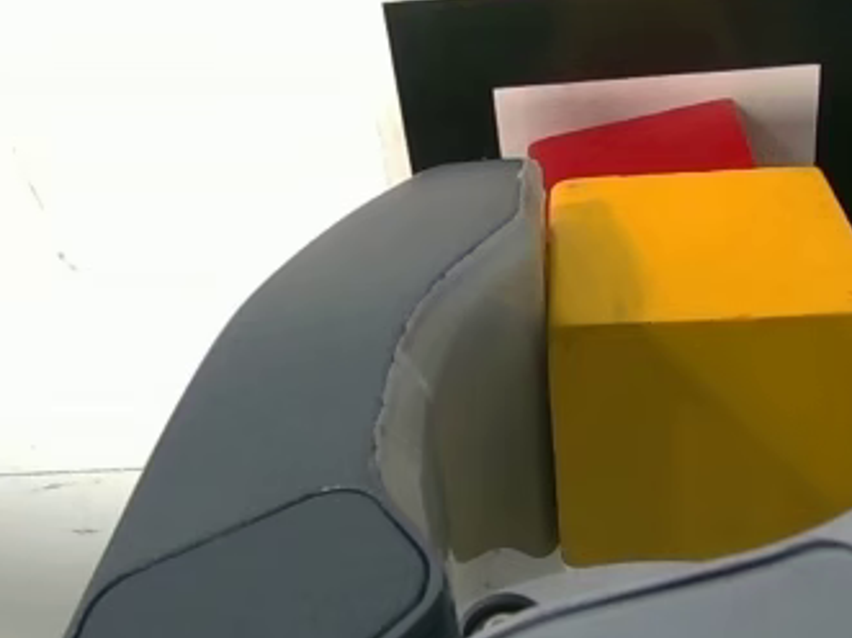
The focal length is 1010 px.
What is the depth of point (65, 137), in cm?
19.7
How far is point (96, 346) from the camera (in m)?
0.225
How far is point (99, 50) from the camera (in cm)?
18.7
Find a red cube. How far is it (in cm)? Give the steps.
Pixel: (644, 140)
Edges: (531, 157), (743, 132)
Size in pixels = √((743 − 531)² + (157 − 132)²) = 213 px
Actual size ≈ 4.0 cm
Depth = focal length × actual size / size in pixels = 1010 × 4.0 / 213 = 19.0 cm
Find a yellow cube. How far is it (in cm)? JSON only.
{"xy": [716, 353], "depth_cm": 11.2}
